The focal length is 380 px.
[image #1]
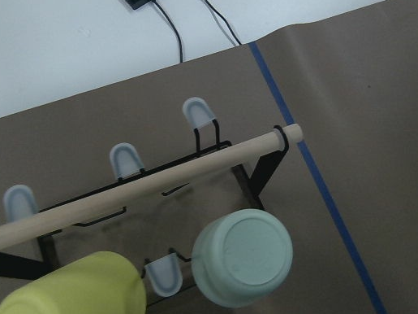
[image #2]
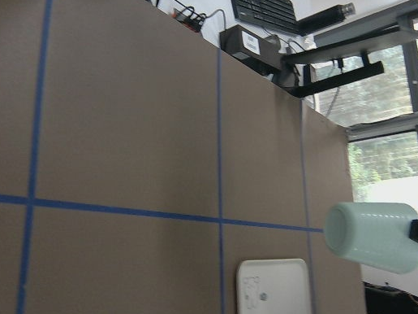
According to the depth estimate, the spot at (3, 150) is 0.49 meters from the camera.
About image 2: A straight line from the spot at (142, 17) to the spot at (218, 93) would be 0.24 meters long.
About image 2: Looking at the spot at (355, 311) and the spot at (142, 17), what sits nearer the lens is the spot at (142, 17).
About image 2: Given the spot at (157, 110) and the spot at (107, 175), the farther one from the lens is the spot at (157, 110).
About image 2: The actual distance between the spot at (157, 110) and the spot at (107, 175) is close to 0.17 meters.
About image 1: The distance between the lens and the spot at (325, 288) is 0.38 meters.
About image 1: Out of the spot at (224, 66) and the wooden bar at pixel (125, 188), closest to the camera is the wooden bar at pixel (125, 188).
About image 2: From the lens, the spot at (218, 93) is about 0.86 meters away.
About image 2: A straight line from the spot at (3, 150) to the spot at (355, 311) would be 1.19 meters long.
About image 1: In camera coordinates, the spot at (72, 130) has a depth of 0.42 meters.
